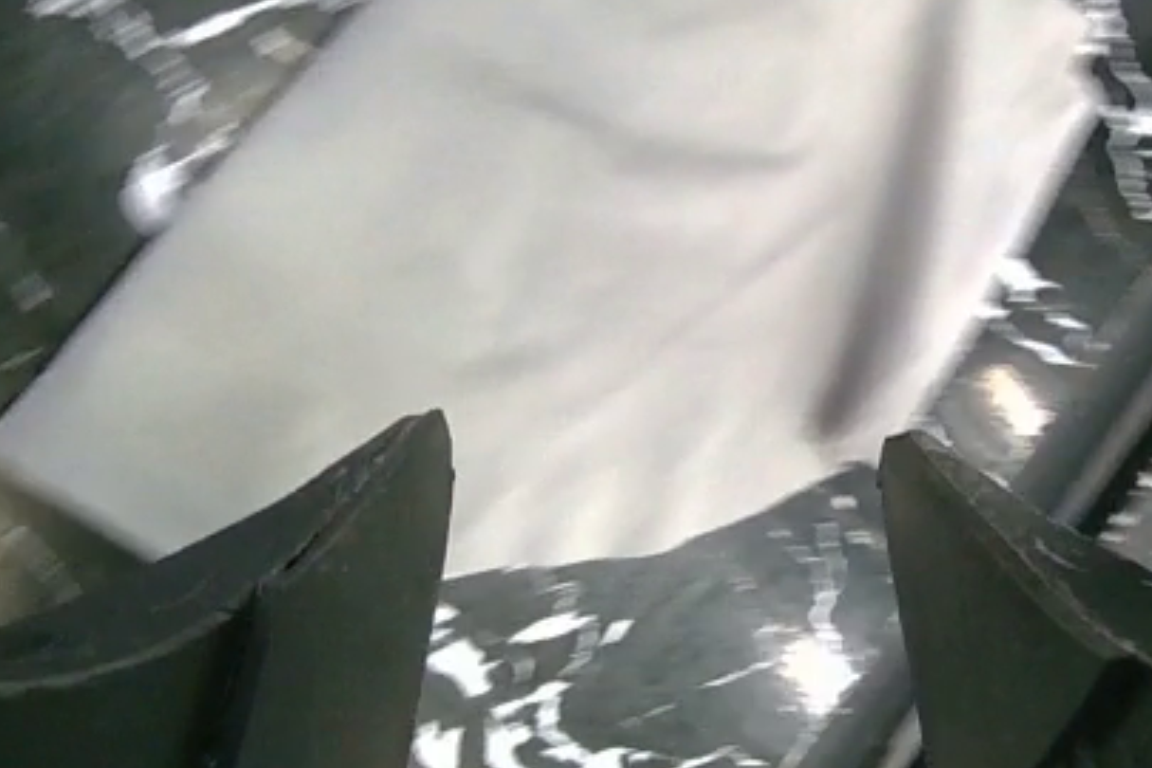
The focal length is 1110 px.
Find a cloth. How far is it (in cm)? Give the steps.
Position in the image: (655, 183)
Edge pixels: (361, 12), (852, 462)
Size in the image = sqrt((852 - 361)^2 + (462 - 12)^2) = 666 px
Physical size ≈ 15.3 cm
Depth = focal length * physical size / size in the image = 1110 * 15.3 / 666 = 25.5 cm
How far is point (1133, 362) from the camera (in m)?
0.323
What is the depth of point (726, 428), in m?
0.258
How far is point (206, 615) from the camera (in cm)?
8.0
